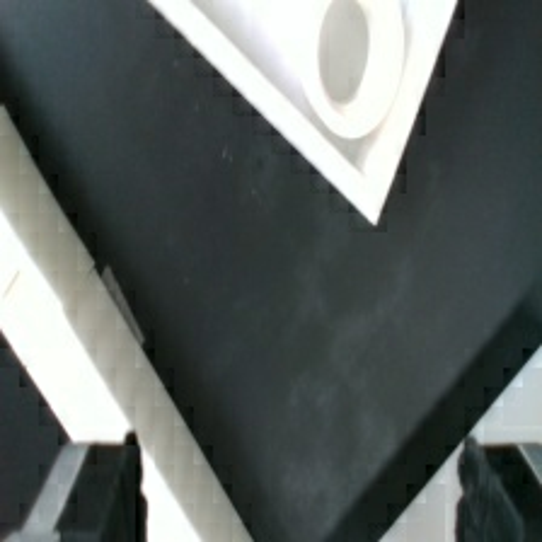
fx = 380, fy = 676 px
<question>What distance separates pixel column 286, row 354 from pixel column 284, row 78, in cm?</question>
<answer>6.9</answer>
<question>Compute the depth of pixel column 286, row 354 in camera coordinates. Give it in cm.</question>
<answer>17.6</answer>
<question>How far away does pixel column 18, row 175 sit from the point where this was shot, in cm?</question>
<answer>14.6</answer>
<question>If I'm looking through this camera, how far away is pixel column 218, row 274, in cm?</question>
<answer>16.9</answer>
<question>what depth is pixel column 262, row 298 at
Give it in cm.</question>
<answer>17.1</answer>
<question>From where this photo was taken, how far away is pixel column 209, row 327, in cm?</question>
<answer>17.3</answer>
